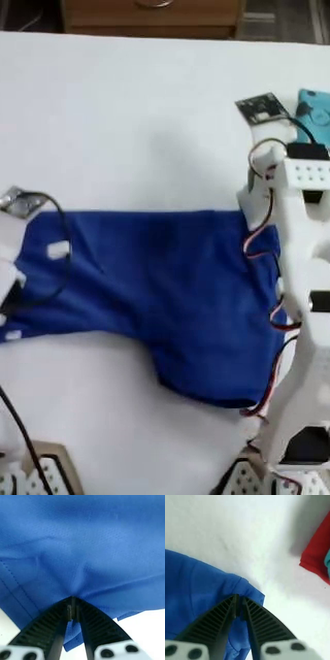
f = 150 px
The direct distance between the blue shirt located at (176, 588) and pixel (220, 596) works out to 1.5 inches.
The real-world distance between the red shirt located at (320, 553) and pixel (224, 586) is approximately 3.0 inches.
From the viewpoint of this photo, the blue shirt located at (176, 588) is 5.2 inches away.
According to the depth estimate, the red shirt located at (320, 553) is 4.4 inches from the camera.
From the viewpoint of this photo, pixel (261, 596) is 5.3 inches away.
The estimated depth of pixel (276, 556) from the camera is 5.2 inches.
